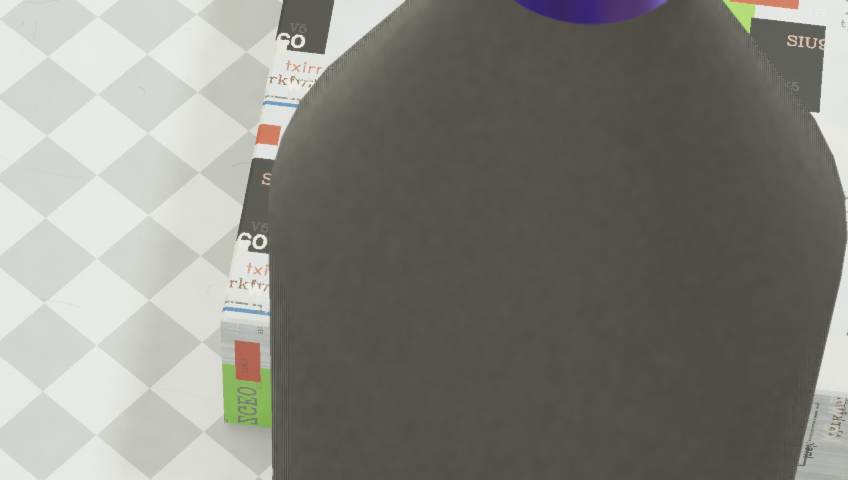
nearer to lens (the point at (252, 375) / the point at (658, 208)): The point at (658, 208)
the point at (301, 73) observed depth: 0.755 meters
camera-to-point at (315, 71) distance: 0.756 meters
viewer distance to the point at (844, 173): 0.743 meters
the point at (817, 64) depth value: 0.761 meters
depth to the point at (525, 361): 0.470 meters
